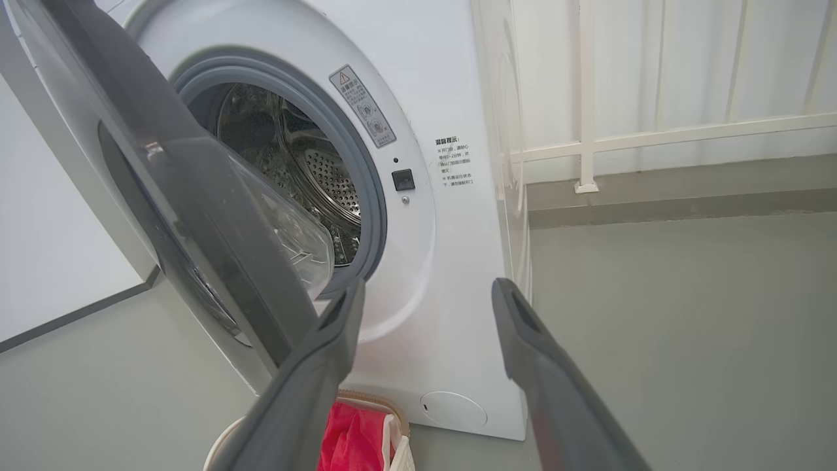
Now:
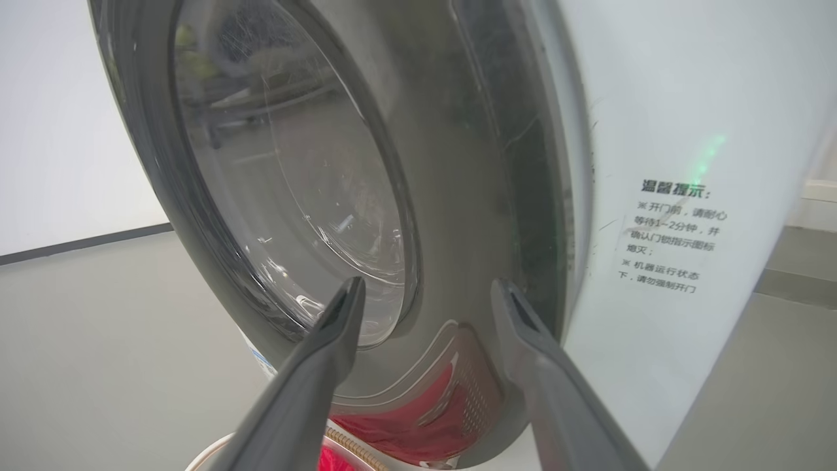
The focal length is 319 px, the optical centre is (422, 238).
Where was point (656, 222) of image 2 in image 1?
[447, 156]
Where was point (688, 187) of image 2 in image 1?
[450, 138]
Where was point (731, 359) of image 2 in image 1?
[605, 269]
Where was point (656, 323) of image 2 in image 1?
[466, 203]
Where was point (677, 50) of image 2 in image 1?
[427, 88]
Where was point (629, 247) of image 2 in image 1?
[442, 171]
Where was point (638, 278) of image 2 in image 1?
[451, 184]
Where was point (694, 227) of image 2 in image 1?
[460, 154]
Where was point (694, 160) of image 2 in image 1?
[448, 127]
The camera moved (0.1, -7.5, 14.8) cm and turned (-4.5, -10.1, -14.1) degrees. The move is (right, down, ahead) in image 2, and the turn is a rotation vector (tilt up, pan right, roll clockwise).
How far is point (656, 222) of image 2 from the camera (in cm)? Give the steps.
In image 1: (447, 156)
Lens distortion: small
Without the rotation = (447, 156) rotated by (4.5, 10.1, 14.1) degrees = (530, 142)
Disparity in x = 530 - 656 = -126 px
Pixels from centre = 530 - 422 = 108 px
Depth = (focal length * move right - pixels from centre * move ahead) / disparity = (319 * 0.1 - 108 * 14.8) / (-126) = (31.9 - 1598.4) / (-126) = -1566.5 / (-126) = 12.4 cm
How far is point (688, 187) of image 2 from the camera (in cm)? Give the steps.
In image 1: (450, 138)
Lens distortion: small
Without the rotation = (450, 138) rotated by (4.5, 10.1, 14.1) degrees = (538, 123)
Disparity in x = 538 - 688 = -150 px
Pixels from centre = 538 - 422 = 116 px
Depth = (focal length * move right - pixels from centre * move ahead) / disparity = (319 * 0.1 - 116 * 14.8) / (-150) = (31.9 - 1716.8) / (-150) = -1684.9 / (-150) = 11.2 cm
